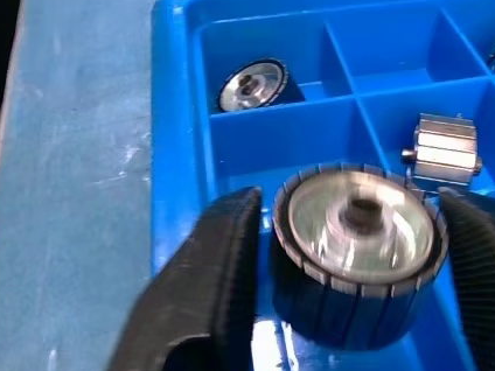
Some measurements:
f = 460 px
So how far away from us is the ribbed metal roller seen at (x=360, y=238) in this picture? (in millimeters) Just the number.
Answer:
94
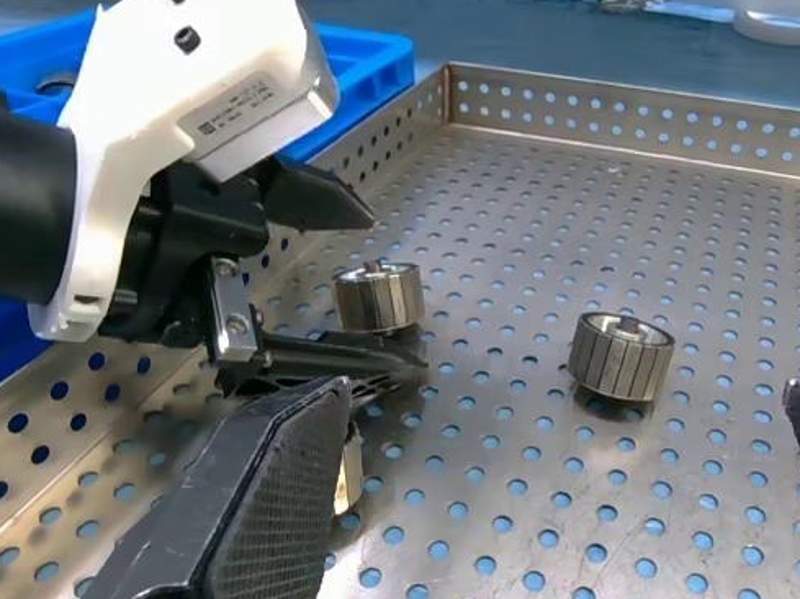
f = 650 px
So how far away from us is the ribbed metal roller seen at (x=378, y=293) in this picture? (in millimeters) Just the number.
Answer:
256
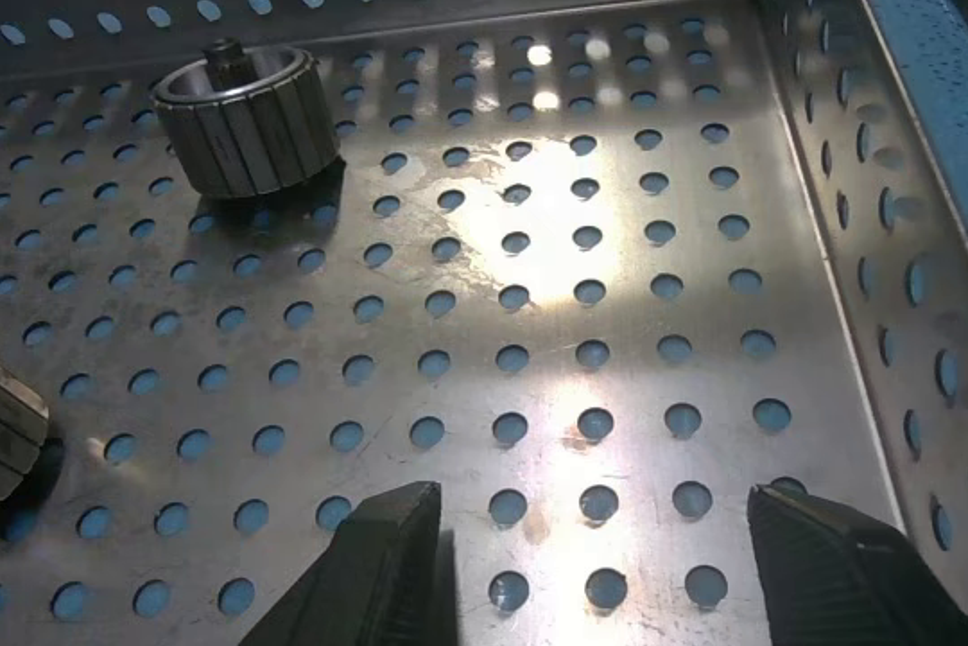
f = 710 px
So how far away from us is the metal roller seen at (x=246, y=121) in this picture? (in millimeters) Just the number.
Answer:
153
